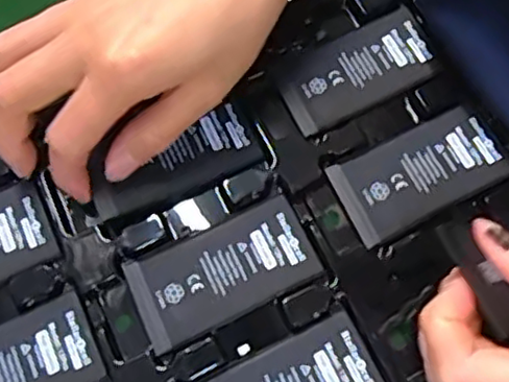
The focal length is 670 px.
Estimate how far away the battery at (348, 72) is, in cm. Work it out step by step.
Endpoints: (287, 107), (425, 39)
Physical size: about 8.1 cm
Size in the image = sqrt((425 - 287)^2 + (107 - 39)^2) = 154 px
Distance = focal length * physical size / size in the image = 670 * 8.1 / 154 = 35.2 cm
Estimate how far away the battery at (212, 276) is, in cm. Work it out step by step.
Endpoints: (138, 312), (306, 234)
Physical size: about 8.7 cm
Size in the image = sqrt((306 - 138)^2 + (312 - 234)^2) = 185 px
Distance = focal length * physical size / size in the image = 670 * 8.7 / 185 = 31.5 cm
